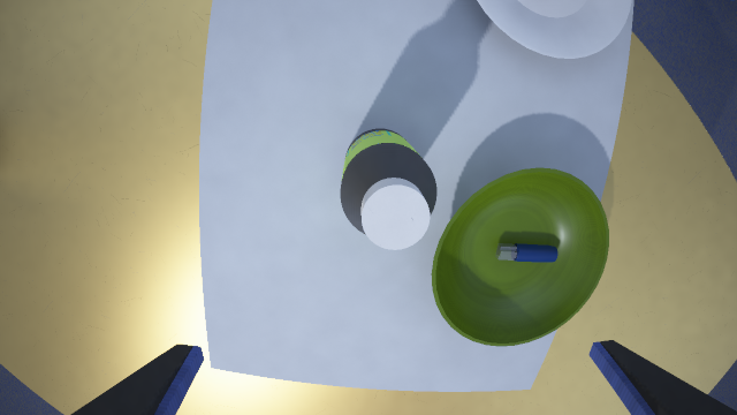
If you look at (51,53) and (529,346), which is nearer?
(51,53)

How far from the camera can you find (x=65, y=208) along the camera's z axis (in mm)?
284

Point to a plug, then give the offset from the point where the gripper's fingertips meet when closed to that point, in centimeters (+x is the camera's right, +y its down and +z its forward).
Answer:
[526,253], offset (11.8, 0.2, 20.8)

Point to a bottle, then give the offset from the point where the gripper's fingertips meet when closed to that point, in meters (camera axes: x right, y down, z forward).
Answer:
(389,195), offset (0.001, -0.039, 0.083)

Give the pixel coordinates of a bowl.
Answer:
(513, 287)

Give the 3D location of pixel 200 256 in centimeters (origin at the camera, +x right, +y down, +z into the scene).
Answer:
(-14.1, 4.1, 30.0)

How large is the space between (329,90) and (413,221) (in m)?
0.14

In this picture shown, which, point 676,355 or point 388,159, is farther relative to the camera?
point 676,355

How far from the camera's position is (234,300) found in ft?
1.03

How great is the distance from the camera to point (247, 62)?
25.5 cm

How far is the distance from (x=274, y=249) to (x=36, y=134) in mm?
262

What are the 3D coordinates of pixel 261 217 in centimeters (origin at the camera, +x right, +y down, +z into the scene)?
(-8.3, 0.8, 29.1)

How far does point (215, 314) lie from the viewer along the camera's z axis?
0.32 metres

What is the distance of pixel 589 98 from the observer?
0.880 ft

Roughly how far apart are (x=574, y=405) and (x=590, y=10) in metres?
0.43

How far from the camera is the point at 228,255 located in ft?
0.99

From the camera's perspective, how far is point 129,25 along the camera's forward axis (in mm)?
240

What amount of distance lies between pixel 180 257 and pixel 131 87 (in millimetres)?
149

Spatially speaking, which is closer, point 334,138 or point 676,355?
point 334,138

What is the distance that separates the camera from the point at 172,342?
33.0 centimetres
